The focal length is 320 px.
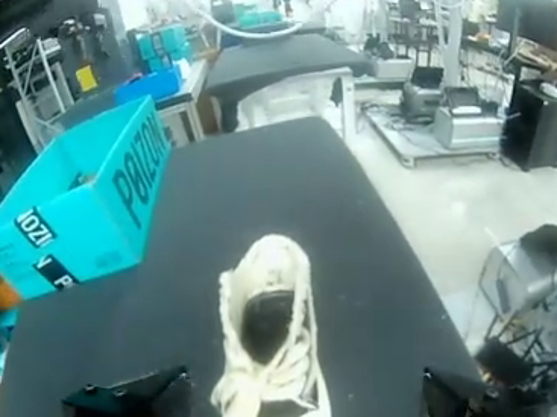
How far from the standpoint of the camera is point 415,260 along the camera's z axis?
382 millimetres

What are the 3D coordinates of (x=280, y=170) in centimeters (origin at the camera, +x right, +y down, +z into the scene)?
(0.2, -7.1, 59.6)

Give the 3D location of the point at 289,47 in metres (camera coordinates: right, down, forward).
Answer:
(0.044, -0.951, 1.716)

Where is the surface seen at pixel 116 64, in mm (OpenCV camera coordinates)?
(-907, -839, 1506)

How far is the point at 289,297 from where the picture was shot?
0.276 m

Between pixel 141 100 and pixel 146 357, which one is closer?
pixel 146 357

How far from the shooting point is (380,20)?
3.014 meters

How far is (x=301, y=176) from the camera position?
568 millimetres

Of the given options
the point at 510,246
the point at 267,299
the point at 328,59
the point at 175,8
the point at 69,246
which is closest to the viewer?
the point at 267,299

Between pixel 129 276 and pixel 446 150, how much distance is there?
1904mm

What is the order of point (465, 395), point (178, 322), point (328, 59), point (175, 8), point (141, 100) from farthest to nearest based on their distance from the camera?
1. point (175, 8)
2. point (328, 59)
3. point (141, 100)
4. point (178, 322)
5. point (465, 395)

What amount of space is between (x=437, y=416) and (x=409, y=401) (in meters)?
0.219

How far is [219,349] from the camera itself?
330 mm

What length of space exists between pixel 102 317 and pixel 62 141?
1.787 ft

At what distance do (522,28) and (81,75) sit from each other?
2.636 m

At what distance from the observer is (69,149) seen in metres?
0.706

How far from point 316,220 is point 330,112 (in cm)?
222.5

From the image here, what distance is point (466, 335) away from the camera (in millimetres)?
891

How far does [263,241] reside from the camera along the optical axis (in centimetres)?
38.2

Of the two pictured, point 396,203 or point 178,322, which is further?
point 396,203

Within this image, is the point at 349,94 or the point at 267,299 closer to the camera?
the point at 267,299

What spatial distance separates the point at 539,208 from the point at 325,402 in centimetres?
188.5

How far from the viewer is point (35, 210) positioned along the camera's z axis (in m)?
0.363
